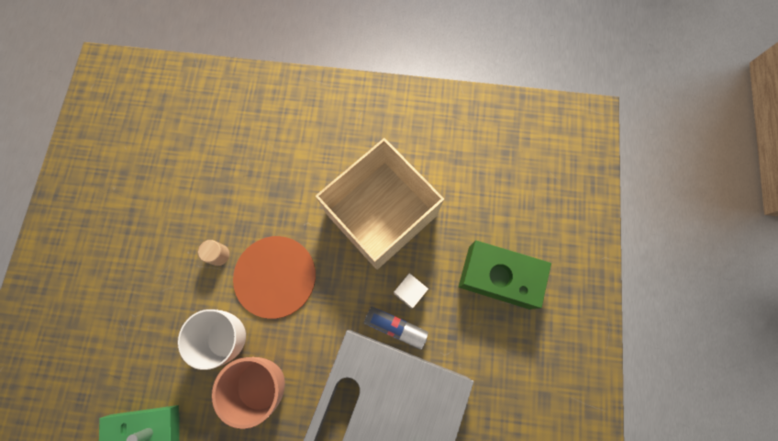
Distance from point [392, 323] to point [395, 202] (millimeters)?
Around 145 mm.
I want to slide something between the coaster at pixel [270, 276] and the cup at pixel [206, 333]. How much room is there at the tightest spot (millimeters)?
Around 14 mm.
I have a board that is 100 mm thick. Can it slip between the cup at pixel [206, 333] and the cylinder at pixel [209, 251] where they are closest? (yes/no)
No.
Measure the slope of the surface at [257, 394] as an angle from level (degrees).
Around 0 degrees.
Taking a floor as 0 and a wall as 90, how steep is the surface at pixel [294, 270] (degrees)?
Around 0 degrees.
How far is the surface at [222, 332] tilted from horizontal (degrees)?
Around 0 degrees.
